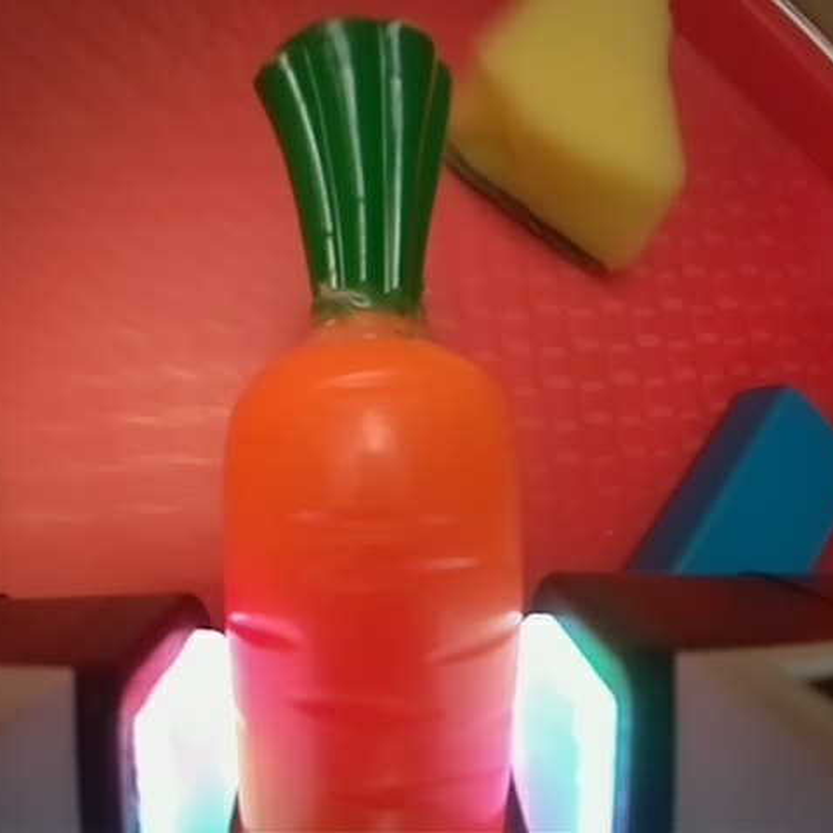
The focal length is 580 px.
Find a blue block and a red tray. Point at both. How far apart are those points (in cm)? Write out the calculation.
Blue block: pixel (755, 507), depth ~ 11.3 cm
Red tray: pixel (61, 259), depth ~ 11.2 cm
Gap across the image ~ 15.0 cm
Depth gap = 11.3 - 11.2 = 0.1 cm
Straight-line distance = sqrt(gap across the image**2 + depth gap**2) = sqrt(15.0**2 + 0.1**2) = 15.0 cm
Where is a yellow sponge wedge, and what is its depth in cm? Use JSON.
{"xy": [563, 120], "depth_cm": 9.4}
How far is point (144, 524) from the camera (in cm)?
11.1
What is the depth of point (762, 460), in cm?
11.4
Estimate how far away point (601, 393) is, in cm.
12.6
